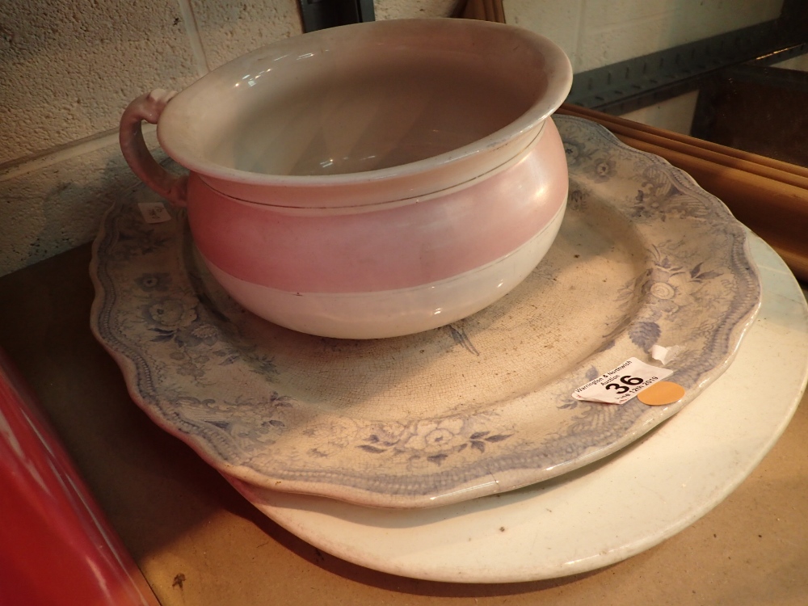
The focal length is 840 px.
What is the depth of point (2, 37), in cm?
59.4
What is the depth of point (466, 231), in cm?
45.0
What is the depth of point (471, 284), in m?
0.468
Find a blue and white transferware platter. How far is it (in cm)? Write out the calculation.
Pixel: (445, 372)
Edges: (130, 392), (755, 300)
Apparent span = sqrt((755 - 130)^2 + (392 - 300)^2) = 632 px
True span ≈ 38.1 cm
Depth = focal length * true span / apparent span = 840 * 38.1 / 632 = 50.6 cm
